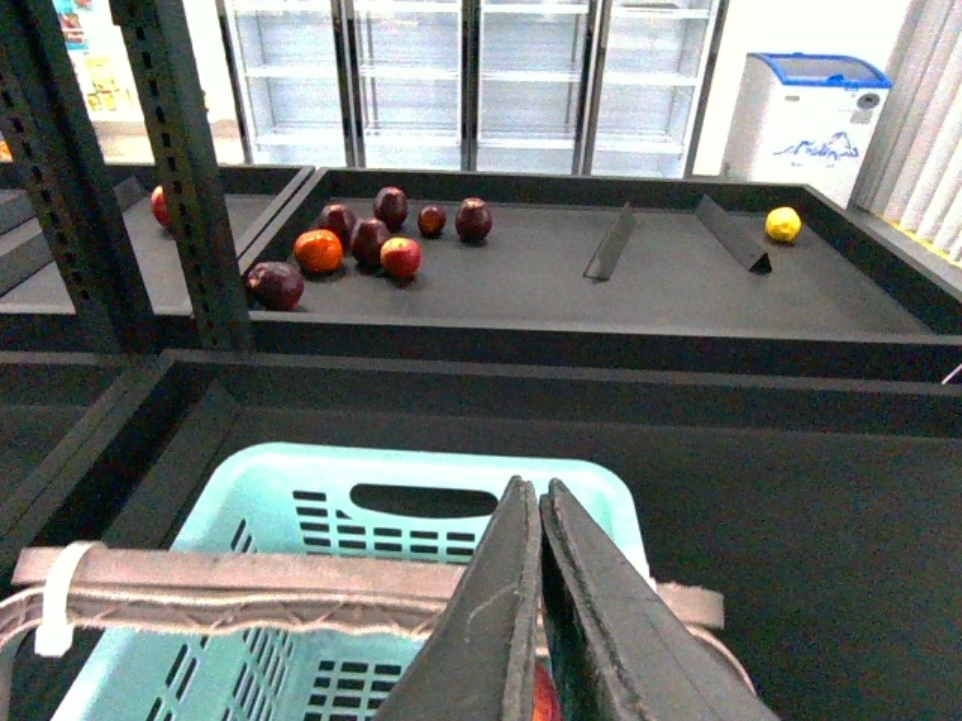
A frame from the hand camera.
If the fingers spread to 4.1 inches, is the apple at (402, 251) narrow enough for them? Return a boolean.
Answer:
true
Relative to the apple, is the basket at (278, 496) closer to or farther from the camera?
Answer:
closer
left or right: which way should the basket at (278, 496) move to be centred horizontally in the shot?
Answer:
right
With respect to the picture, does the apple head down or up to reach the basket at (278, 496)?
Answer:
down
